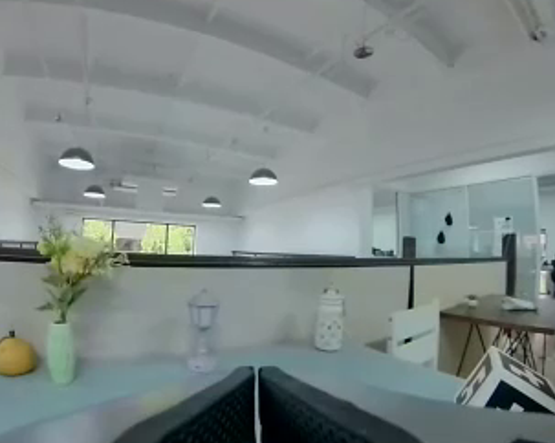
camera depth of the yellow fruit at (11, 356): 0.37 meters.
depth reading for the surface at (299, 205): 5.45 meters.
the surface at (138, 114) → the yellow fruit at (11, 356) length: 5.07 meters.
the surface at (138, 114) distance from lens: 4.48 meters.
